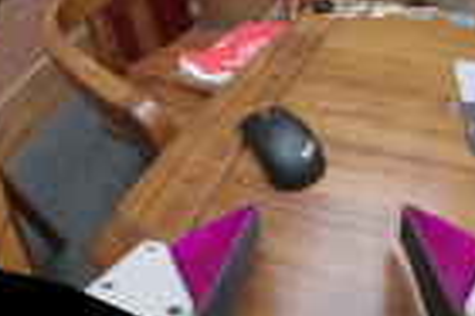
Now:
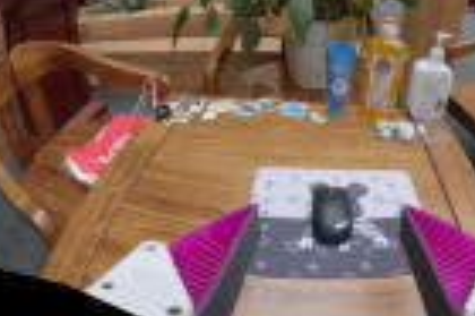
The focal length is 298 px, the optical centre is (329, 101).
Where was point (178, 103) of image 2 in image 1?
[339, 1]
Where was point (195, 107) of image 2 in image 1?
[357, 7]
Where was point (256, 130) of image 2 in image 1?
[434, 31]
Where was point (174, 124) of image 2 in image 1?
[339, 17]
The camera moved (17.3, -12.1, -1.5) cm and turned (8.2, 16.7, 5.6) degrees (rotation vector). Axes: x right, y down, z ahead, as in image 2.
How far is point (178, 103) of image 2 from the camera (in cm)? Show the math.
Same point in image 1: (339, 1)
Lens distortion: too large to triangulate
Depth by eye ≈ 64.0 cm
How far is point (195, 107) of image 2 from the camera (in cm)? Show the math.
Same point in image 1: (357, 7)
Lens distortion: too large to triangulate
Depth by eye ≈ 63.4 cm
